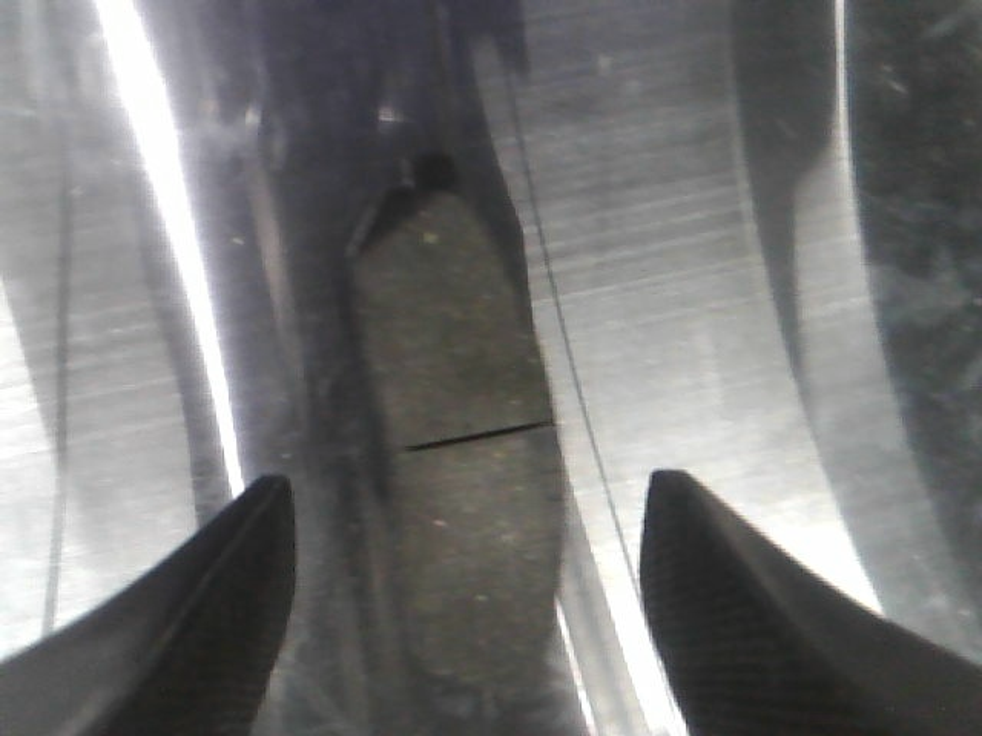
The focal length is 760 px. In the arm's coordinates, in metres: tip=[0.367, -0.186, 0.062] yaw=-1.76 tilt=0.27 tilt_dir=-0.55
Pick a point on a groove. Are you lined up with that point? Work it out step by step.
Groove: pixel (477, 436)
Where the gripper would land: (449, 446)
Error right in the picture: about 0.006 m
Error up in the picture: about 0.002 m
Picture right, in the arm's axes = (cos(yaw), sin(yaw)) = (cos(-1.76), sin(-1.76)) = (-0.188, -0.982)
Picture up, in the arm's axes = (-sin(yaw), cos(yaw)) = (0.982, -0.188)
Move = error right * picture right + error up * picture up = 0.006 * (-0.188, -0.982) + 0.002 * (0.982, -0.188) = (0.001, -0.006) m
Target = tip + move = (0.367, -0.186) + (0.001, -0.006) = (0.368, -0.192) m
Length of the move = sqrt(0.001^2 + (-0.006)^2) = 0.006 m
Lined up (within 0.02 m)? 0.006 < 0.02, so yes
